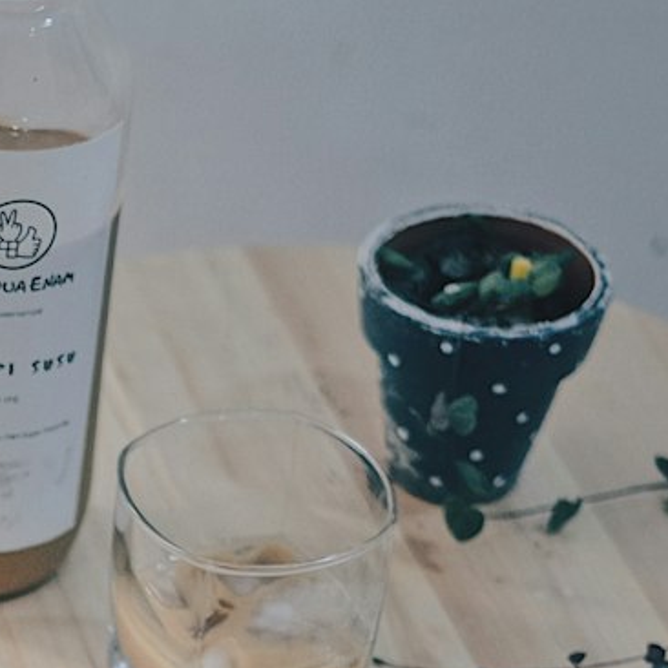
What width must the gripper clear to close on the blue polka dot pot at (473, 362)? 6.6 cm
What's the biggest dimension of the blue polka dot pot at (473, 362)? 9.7 cm
How far from the camera would you say the clear drinking glass at (245, 584) is? 98.9 cm
please estimate depth for the blue polka dot pot at (473, 362) 108.1 cm
